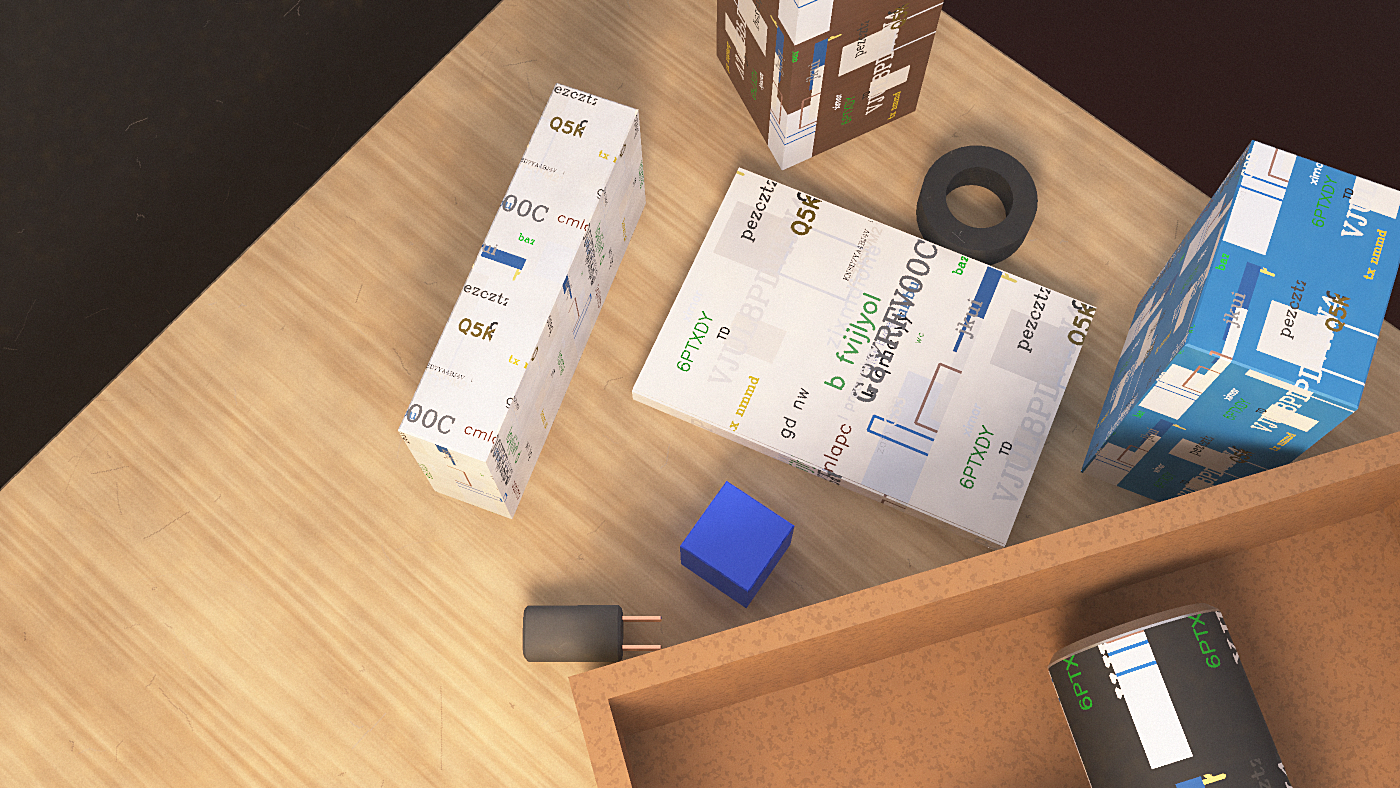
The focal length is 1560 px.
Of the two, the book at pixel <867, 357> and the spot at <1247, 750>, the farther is the book at pixel <867, 357>.
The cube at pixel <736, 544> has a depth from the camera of 66.6 centimetres.
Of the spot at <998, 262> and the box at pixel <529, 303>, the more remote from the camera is the spot at <998, 262>.
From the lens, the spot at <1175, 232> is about 75.2 centimetres away.
